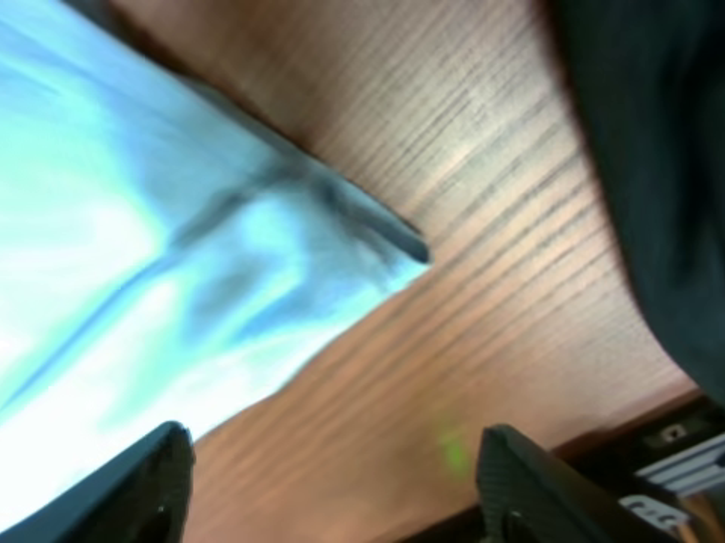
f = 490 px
Quick sanity check: the surface at (337, 113) more than 0.2 m out from the camera?
Options: Yes | No
-> No
Nearer to camera: the surface at (364, 44), or the surface at (142, 211)?
Options: the surface at (142, 211) | the surface at (364, 44)
-> the surface at (364, 44)
Is distance camera to the surface at (292, 451) smaller than 0.1 m?
Options: Yes | No
-> No
What's the distance to the surface at (660, 240) from the camera position?
Options: 0.160 m | 0.082 m | 0.042 m
-> 0.160 m
distance camera the surface at (529, 267)
Options: 0.169 m | 0.117 m
-> 0.169 m
